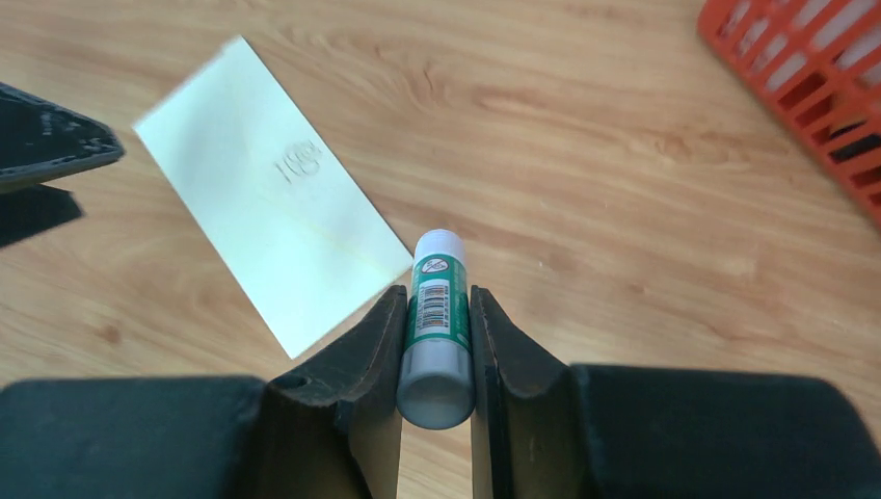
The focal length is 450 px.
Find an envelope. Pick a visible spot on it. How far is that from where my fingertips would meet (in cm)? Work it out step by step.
Where the fingertips would meet: pixel (418, 301), depth ≈ 14.9 cm
Envelope: pixel (310, 248), depth ≈ 31.6 cm
Ahead = object depth − fingertip depth = 31.6 − 14.9 = 16.7 cm
Right of the fingertips ≈ -8.3 cm
Down from the fingertips ≈ -1.6 cm
Distance = √(ahead² + right² + down²) = √(16.7² + (-8.3)² + (-1.6)²) = 18.7 cm
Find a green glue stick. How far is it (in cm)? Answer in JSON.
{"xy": [435, 385], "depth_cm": 10.3}
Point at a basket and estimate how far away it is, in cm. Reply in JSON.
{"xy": [799, 46], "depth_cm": 23.4}
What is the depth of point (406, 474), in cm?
29.2
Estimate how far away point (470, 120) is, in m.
0.315
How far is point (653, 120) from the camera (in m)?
0.302
